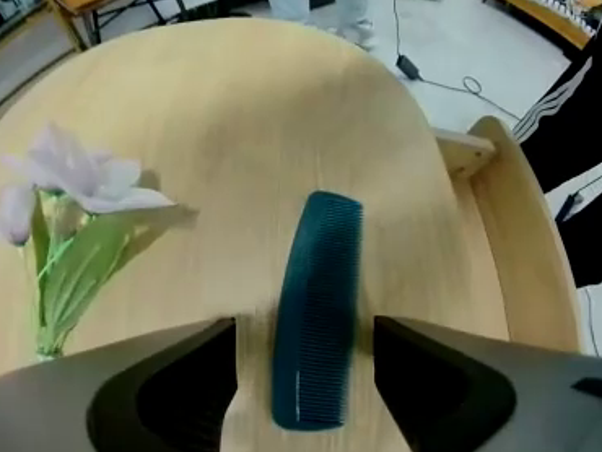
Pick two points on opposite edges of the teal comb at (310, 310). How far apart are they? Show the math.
Real size ≈ 3.8 cm
Edge pixels: (278, 307), (357, 316)
Apparent size = √((357 - 278)² + (316 - 307)²) = 80 px
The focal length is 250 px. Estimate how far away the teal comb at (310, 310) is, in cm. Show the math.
Distance = focal length · real size / apparent size = 250 · 3.8 / 80 = 11.9 cm
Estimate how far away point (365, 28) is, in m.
0.99
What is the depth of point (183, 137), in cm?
16.2
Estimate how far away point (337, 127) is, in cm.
17.1
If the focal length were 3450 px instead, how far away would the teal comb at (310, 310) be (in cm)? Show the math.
Distance = focal length · real size / apparent size = 3450 · 3.8 / 80 = 163.9 cm
